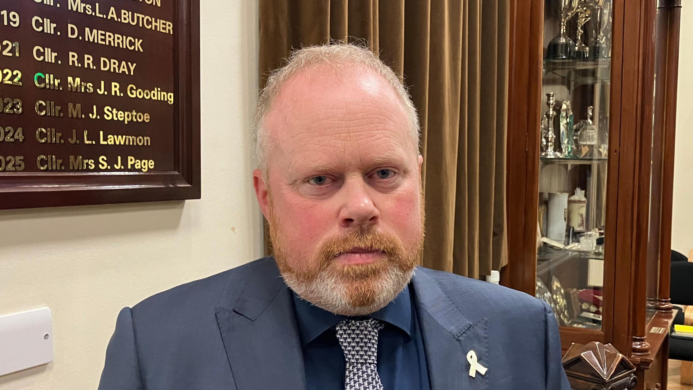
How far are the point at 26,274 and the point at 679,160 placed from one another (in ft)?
17.2

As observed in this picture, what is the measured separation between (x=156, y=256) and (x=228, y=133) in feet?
1.14

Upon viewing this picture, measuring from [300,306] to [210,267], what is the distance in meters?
0.38

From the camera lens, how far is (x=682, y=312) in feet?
12.2

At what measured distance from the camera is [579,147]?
243 cm

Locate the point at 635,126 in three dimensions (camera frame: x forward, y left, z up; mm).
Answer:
(2195, -1140, 268)

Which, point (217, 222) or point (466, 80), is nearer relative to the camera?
point (217, 222)

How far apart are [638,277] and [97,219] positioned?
2.07m

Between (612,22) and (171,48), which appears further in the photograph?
(612,22)

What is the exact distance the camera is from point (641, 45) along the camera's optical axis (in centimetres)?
218

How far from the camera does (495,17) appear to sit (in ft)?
7.20

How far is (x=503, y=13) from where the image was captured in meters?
2.27

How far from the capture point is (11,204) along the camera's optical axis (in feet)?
3.14

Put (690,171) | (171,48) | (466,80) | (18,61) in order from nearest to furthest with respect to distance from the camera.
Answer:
(18,61)
(171,48)
(466,80)
(690,171)

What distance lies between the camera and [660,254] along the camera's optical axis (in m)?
2.94

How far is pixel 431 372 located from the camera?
40.5 inches

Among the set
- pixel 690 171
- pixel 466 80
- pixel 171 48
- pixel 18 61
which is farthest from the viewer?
pixel 690 171

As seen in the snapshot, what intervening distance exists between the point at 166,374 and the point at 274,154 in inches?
16.7

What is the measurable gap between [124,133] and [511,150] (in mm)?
1684

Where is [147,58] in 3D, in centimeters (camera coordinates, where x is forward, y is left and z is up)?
(118, 42, 29)

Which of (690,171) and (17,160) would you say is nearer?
(17,160)

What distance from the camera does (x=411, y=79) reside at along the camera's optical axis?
1784 mm

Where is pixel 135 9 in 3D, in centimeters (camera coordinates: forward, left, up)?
(115, 44, 38)
